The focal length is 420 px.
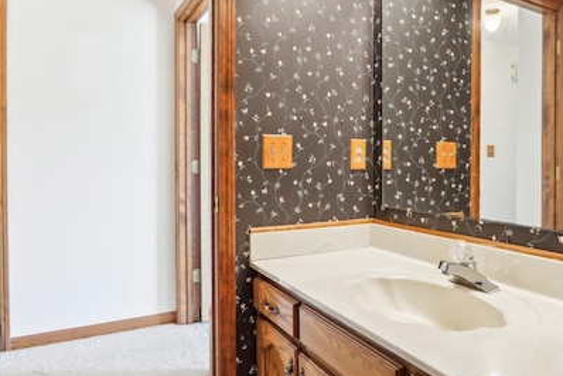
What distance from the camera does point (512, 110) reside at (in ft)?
4.12

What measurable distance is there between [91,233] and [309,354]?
81.9 inches

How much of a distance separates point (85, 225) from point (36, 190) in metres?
0.35

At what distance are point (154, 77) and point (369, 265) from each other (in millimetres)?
2116

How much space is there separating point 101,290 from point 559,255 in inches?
105

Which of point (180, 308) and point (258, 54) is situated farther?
point (180, 308)

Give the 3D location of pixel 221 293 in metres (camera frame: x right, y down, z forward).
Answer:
(-0.20, 0.37, 1.56)

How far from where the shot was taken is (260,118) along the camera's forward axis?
1568mm

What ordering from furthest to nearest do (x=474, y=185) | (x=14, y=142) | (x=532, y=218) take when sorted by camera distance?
1. (x=14, y=142)
2. (x=474, y=185)
3. (x=532, y=218)

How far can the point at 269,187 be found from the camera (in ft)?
5.25

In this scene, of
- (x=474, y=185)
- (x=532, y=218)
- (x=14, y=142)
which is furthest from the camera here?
(x=14, y=142)

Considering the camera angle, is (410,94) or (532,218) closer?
(532,218)

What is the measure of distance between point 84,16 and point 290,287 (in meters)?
2.36

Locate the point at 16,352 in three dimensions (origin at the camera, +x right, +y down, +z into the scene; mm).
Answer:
(-1510, 941, 2686)

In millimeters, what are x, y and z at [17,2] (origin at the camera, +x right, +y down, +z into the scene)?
(-1517, -1089, 2578)

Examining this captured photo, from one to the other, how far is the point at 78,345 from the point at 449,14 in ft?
8.98

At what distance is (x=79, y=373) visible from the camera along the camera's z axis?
2.40m

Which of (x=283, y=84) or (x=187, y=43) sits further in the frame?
(x=187, y=43)

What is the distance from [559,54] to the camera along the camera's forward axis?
1088 mm

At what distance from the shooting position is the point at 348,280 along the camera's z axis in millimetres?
1305

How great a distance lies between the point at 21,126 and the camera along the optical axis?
104 inches

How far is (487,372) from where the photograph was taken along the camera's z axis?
70cm

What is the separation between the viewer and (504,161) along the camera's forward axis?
1290mm
